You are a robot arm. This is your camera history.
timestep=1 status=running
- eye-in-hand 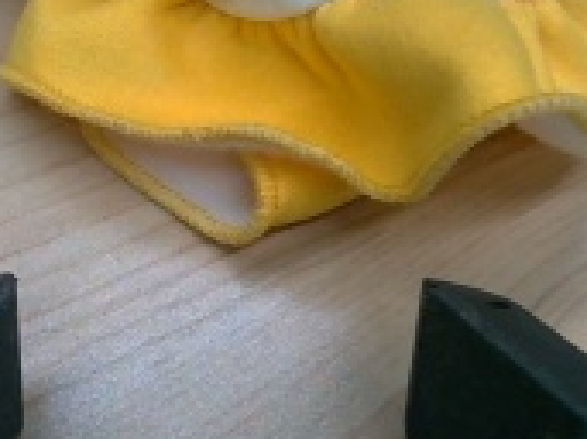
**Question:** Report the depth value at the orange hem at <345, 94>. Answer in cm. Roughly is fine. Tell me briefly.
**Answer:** The orange hem at <345, 94> sits about 12 centimetres away.

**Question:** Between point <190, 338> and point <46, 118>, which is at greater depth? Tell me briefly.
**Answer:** Point <46, 118> is further away.

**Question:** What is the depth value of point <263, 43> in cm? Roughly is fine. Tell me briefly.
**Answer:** About 13 centimetres from the camera.

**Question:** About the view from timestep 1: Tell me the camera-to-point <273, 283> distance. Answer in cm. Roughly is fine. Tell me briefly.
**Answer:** About 12 centimetres from the camera.

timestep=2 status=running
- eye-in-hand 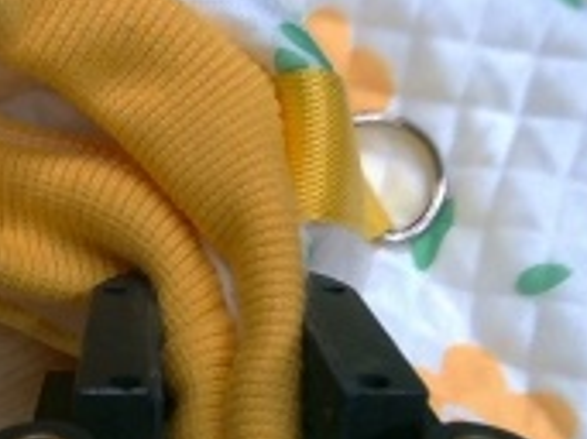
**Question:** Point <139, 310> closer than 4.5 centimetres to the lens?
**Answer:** No.

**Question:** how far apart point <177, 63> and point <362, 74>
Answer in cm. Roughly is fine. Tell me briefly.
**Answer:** The distance is about 5 centimetres.

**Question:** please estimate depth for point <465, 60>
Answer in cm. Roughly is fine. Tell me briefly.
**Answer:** About 13 centimetres.

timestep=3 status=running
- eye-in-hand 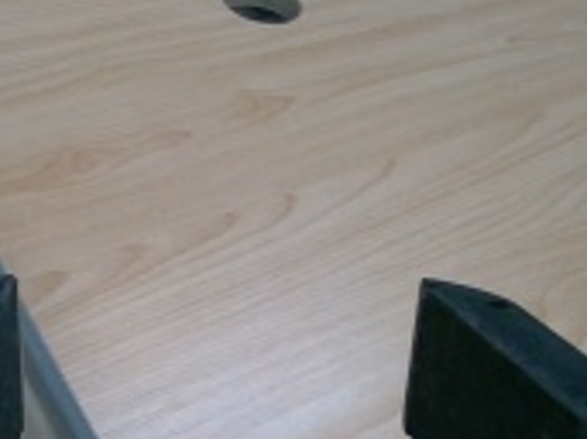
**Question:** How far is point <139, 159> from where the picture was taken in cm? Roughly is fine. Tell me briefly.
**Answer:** 35 centimetres or so.

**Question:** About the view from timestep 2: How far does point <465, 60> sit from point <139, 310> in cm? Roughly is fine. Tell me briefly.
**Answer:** Somewhere around 8 centimetres.

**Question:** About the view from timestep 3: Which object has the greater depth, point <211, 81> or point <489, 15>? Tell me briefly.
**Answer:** Point <489, 15>, it's more distant.

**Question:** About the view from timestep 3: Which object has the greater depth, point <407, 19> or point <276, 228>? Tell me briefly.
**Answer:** Point <407, 19>, it's more distant.

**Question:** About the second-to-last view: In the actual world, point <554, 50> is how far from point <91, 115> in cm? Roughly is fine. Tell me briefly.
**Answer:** roughly 8 centimetres

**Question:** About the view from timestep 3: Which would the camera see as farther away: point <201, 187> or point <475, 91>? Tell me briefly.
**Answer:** My answer is point <475, 91>.

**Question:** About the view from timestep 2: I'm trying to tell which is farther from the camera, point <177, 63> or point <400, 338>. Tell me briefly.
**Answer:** Point <400, 338>, by depth.

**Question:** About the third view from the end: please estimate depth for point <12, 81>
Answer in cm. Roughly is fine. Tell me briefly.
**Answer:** About 12 centimetres from the camera.

